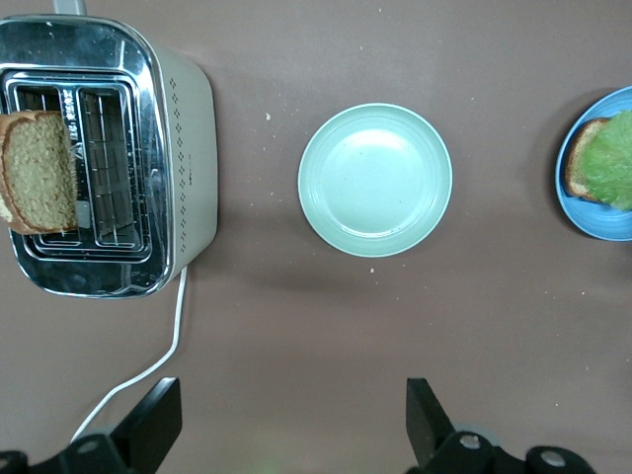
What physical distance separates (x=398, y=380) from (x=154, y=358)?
1.255 ft

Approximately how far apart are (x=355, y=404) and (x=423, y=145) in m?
0.409

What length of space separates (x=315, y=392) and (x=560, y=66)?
57.0 cm

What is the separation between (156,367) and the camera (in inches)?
23.39

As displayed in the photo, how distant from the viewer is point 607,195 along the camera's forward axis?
0.486 m

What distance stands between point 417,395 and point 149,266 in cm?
30.1

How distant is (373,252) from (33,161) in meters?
0.384

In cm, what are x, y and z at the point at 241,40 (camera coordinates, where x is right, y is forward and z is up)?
(-9.7, 47.4, 25.0)

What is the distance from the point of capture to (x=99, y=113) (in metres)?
0.342

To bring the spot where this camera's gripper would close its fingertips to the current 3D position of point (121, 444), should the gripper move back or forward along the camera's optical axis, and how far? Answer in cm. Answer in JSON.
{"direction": "back", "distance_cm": 5.3}

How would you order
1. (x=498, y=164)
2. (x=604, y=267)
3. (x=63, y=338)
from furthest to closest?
(x=63, y=338)
(x=604, y=267)
(x=498, y=164)

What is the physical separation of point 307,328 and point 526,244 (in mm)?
338

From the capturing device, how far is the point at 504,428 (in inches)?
24.41

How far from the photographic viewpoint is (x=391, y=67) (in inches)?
18.92

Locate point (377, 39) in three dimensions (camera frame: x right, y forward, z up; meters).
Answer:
(0.072, 0.473, 0.250)

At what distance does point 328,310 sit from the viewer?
56.8 centimetres

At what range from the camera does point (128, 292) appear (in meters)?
0.369

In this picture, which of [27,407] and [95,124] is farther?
[27,407]

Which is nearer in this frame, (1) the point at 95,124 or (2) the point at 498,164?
(1) the point at 95,124

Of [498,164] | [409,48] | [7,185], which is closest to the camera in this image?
[7,185]

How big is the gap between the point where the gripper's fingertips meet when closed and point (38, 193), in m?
0.300

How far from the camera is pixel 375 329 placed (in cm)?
57.5

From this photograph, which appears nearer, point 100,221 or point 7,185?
point 7,185

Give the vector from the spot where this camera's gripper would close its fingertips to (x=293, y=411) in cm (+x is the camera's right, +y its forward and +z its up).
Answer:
(-3.1, 45.0, -21.2)

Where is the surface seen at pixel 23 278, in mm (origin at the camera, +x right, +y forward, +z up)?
(-438, 560, -56)

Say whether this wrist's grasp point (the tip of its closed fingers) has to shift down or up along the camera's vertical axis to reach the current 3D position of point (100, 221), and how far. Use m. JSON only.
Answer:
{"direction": "up", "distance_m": 0.081}

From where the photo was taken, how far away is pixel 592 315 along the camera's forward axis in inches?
22.30
